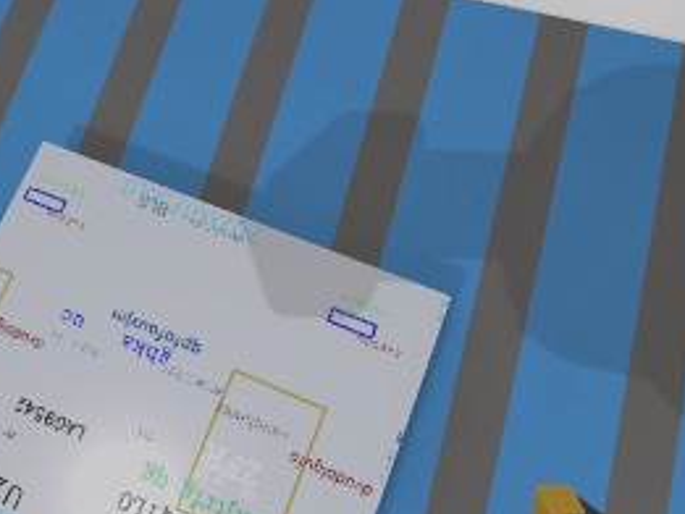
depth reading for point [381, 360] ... 26 cm
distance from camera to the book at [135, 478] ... 25 cm
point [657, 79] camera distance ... 30 cm
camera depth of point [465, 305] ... 28 cm
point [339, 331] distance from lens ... 26 cm
